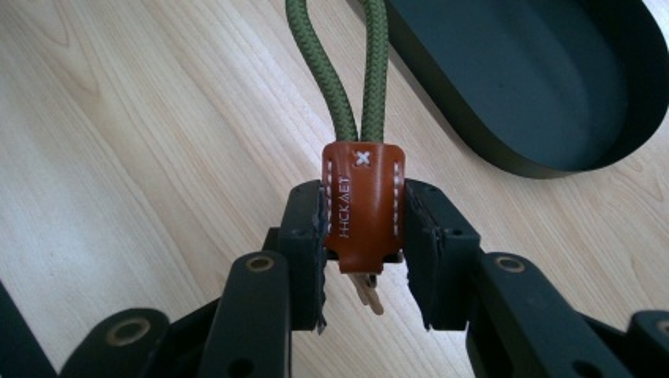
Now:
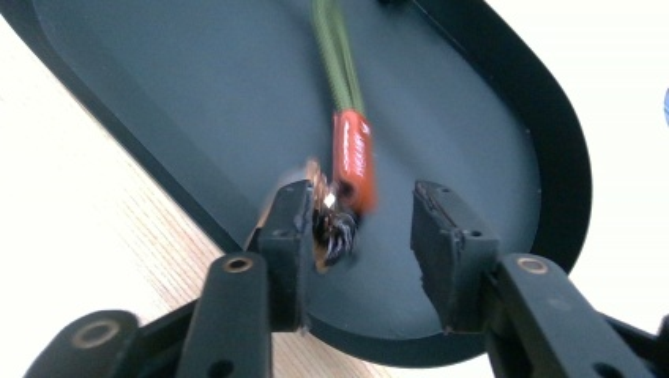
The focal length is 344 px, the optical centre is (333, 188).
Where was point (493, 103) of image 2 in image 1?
[601, 44]
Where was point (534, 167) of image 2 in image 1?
[624, 90]
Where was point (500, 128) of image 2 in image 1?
[605, 61]
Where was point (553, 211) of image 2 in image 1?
[636, 115]
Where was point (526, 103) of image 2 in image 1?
[627, 44]
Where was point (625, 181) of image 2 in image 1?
out of view
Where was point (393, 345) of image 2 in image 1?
[527, 171]
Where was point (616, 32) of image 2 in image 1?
out of view
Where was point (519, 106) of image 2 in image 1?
[621, 47]
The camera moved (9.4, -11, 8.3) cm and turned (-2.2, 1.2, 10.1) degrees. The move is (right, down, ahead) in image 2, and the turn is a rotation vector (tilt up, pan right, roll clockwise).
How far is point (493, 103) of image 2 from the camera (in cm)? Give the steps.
Same point in image 1: (601, 44)
Lens distortion: small
Corrected for the turn = (601, 44) rotated by (2.2, -1.2, -10.1) degrees = (564, -14)
Parallax in y = -14 - 103 = -117 px
Pixels from centre = -14 - 188 = -202 px
Depth = (focal length * move down - pixels from centre * move ahead) / parallax = (344 * (-11) - (-202) * 8.3) / (-117) = (-3784 - (-1676.6)) / (-117) = -2107.4 / (-117) = 18.0 cm
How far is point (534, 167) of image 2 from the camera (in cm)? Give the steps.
Same point in image 1: (624, 90)
Lens distortion: small
Corrected for the turn = (624, 90) rotated by (2.2, -1.2, -10.1) degrees = (593, 28)
Parallax in y = 28 - 167 = -139 px
Pixels from centre = 28 - 188 = -160 px
Depth = (focal length * move down - pixels from centre * move ahead) / parallax = (344 * (-11) - (-160) * 8.3) / (-139) = (-3784 - (-1328)) / (-139) = -2456 / (-139) = 17.7 cm
